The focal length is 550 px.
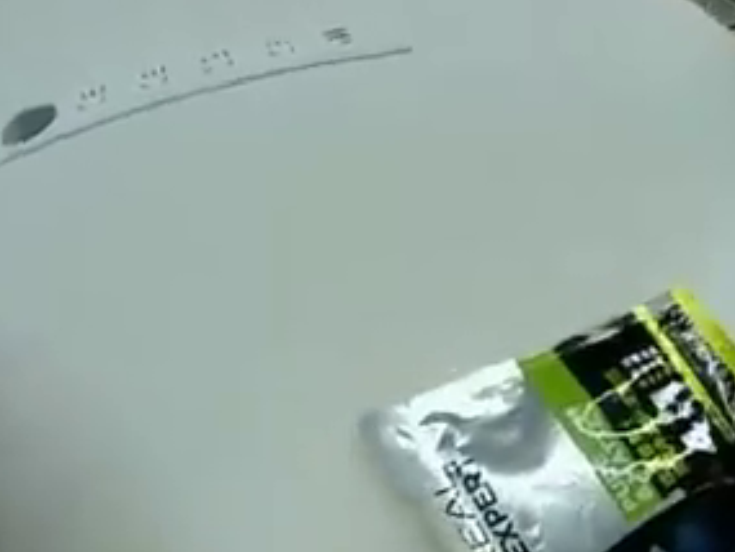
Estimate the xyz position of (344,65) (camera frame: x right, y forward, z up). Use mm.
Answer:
(-19, 319, 129)

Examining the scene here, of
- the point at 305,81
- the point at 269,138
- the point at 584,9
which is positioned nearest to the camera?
the point at 269,138

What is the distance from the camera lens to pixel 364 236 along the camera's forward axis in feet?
0.757

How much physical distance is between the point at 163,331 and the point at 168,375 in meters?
0.019

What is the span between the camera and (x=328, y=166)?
25.8cm

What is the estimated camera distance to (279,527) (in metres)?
0.155

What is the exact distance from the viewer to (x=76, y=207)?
24.0cm

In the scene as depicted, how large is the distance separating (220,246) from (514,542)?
162 mm

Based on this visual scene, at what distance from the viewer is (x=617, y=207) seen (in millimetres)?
253

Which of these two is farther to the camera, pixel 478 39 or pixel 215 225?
pixel 478 39

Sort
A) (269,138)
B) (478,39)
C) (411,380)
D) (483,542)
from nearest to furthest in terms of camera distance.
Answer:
(483,542), (411,380), (269,138), (478,39)

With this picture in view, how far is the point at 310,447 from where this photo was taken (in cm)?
17.3

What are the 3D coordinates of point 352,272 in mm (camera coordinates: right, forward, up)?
(-6, 218, 2)

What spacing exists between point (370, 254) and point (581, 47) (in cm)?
27.1

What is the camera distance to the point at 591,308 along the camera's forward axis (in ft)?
0.693

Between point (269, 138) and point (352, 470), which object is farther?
point (269, 138)

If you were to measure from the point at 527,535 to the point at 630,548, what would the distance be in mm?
37

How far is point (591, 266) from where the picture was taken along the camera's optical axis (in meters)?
0.226

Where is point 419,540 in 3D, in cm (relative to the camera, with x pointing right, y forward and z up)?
(1.4, 15.4, -8.1)

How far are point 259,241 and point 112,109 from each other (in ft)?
0.501

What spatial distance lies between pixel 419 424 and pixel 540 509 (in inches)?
1.97

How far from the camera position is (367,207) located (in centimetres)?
24.1

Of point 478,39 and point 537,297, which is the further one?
point 478,39
